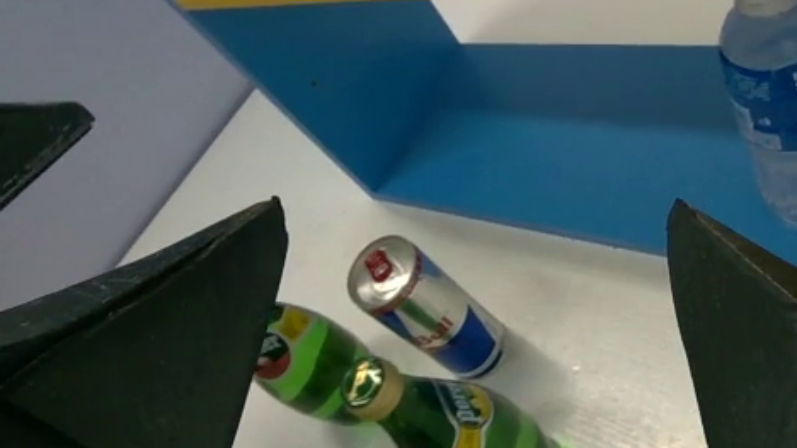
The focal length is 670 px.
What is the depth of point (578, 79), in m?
0.635
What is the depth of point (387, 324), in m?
0.431
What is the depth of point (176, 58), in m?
0.837
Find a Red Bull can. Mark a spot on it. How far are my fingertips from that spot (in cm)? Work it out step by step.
Where the fingertips would meet: at (473, 217), depth: about 14.9 cm
Red Bull can: at (394, 283), depth: about 41.9 cm
Forward = object depth - fingertip depth = 41.9 - 14.9 = 27.0 cm
Right of the fingertips: about -5.9 cm
Down from the fingertips: about 7.5 cm
Distance = sqrt(forward^2 + right^2 + down^2) = sqrt(27.0^2 + (-5.9)^2 + 7.5^2) = 28.6 cm
